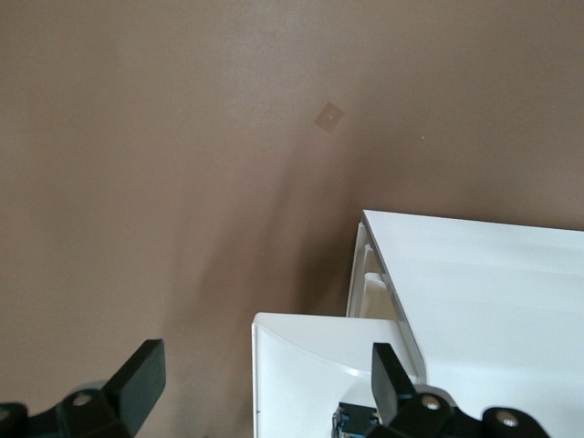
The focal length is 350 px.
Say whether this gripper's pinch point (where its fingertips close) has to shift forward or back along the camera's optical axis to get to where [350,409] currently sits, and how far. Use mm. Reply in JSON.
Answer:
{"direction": "forward", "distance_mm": 65}

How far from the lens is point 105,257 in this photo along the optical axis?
48.4 centimetres

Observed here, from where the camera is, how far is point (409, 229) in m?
0.393

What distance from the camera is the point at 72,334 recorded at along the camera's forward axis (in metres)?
0.526

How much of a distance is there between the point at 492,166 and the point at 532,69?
11.4 cm

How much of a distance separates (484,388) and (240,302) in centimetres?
35.9

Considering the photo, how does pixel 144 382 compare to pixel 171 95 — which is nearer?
pixel 144 382

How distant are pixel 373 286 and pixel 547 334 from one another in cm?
12.3

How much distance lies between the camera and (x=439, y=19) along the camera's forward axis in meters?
0.383

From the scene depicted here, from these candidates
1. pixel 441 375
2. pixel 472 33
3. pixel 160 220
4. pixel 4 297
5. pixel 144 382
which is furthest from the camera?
pixel 4 297

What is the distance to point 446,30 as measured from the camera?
386 mm

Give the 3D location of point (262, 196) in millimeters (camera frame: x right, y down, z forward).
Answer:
(-41, -30, 451)

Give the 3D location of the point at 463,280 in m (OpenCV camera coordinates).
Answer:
(0.137, 0.049, 0.285)

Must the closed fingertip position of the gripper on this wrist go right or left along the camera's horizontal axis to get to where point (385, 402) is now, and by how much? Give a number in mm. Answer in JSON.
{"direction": "right", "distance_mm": 43}

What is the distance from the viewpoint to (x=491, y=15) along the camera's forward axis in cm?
38.0

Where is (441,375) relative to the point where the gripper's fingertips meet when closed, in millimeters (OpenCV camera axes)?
(91, 25, 28)

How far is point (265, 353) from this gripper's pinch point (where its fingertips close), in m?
0.082

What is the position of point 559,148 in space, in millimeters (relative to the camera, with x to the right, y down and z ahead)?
(323, -88, 425)

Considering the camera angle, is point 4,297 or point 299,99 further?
point 4,297

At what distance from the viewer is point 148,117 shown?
0.422m

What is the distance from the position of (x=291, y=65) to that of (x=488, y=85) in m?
0.228

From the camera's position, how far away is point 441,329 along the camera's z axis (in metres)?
0.221

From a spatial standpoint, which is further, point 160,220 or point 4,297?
point 4,297

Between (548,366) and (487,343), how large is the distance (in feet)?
0.101

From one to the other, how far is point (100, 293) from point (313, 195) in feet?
1.098

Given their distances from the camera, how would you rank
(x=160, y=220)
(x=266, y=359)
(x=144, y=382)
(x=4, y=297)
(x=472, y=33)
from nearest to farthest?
(x=144, y=382), (x=266, y=359), (x=472, y=33), (x=160, y=220), (x=4, y=297)

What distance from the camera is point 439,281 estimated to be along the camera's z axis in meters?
0.282
